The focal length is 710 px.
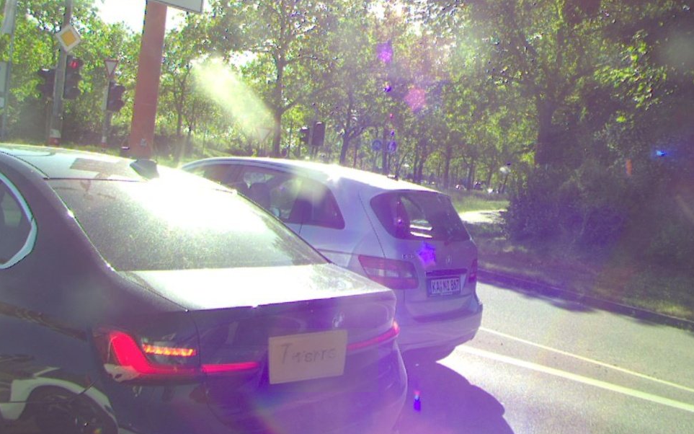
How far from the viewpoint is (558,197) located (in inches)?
668

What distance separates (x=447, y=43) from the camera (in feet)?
93.2

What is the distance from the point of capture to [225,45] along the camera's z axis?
3356 centimetres

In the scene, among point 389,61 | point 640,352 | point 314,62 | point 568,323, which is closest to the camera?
point 640,352

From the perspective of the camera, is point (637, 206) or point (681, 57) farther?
point (637, 206)

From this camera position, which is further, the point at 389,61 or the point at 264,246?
the point at 389,61

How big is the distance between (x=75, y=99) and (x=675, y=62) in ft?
36.0

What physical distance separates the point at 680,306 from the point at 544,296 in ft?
7.21

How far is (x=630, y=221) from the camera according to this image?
1581cm

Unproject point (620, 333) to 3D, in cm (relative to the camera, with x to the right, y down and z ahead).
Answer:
(368, 150, 938)

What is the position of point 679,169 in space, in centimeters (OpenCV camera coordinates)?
(796, -110, 1651)

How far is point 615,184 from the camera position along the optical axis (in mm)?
15146

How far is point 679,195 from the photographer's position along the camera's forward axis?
51.6 feet

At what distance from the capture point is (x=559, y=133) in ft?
105

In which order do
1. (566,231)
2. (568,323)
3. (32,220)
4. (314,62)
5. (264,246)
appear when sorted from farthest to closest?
1. (314,62)
2. (566,231)
3. (568,323)
4. (264,246)
5. (32,220)

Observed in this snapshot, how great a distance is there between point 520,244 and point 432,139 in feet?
43.2

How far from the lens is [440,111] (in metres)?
33.8

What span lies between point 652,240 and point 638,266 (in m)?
1.15

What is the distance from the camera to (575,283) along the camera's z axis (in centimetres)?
1269

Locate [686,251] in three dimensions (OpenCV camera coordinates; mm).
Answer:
(6624, 660, 13503)

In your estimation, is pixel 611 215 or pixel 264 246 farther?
pixel 611 215

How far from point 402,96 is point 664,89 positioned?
18.7m

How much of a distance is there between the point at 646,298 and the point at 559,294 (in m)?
1.44
